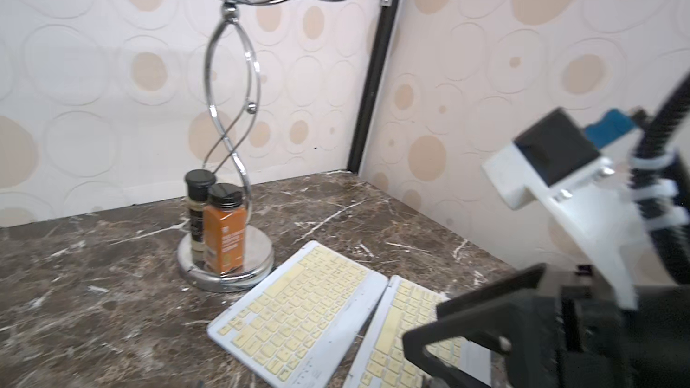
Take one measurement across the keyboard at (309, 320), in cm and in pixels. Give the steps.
True size ≈ 14.8 cm
Edge pixels: (255, 287), (350, 345)
Size in pixels = √((350 − 255)² + (345 − 287)²) = 111 px
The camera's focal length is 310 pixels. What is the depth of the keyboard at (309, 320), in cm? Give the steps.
Depth = focal length × true size ÷ size in pixels = 310 × 14.8 ÷ 111 = 41.3 cm
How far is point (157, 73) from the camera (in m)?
0.542
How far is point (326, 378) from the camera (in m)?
0.338
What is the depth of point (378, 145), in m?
0.889
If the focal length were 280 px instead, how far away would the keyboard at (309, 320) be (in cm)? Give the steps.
Depth = focal length × true size ÷ size in pixels = 280 × 14.8 ÷ 111 = 37.3 cm
